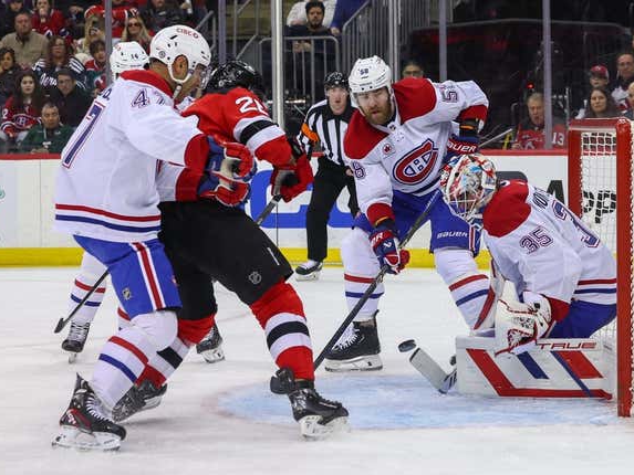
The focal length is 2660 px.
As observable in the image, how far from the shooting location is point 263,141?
20.1 ft

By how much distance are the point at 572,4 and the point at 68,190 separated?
9528 millimetres

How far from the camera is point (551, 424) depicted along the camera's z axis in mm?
6416

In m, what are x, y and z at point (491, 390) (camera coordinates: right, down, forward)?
(0.47, 0.41, 7.20)

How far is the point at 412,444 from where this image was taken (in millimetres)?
6028

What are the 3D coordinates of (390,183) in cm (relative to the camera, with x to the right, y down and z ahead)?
(23, -17, 830)

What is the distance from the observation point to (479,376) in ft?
23.6

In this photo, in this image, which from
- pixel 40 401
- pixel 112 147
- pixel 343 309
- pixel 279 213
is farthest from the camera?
pixel 279 213

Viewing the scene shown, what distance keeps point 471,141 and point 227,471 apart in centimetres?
317

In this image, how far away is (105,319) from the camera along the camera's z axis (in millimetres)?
11216

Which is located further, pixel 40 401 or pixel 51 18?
pixel 51 18

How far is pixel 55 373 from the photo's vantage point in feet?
27.6

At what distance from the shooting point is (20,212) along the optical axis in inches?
619

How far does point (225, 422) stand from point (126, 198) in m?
0.86

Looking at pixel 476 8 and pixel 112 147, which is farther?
pixel 476 8

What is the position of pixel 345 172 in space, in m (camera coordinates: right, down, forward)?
(0.15, -0.34, 14.02)

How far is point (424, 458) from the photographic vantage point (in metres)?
5.72

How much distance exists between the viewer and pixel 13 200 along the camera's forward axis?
15.7 meters

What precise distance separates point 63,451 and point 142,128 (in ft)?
2.48

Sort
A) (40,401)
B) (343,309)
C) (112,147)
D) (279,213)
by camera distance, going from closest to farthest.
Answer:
(112,147)
(40,401)
(343,309)
(279,213)

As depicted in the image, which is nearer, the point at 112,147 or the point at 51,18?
the point at 112,147

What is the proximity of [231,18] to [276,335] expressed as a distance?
377 inches

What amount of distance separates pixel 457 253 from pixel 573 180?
0.41 meters
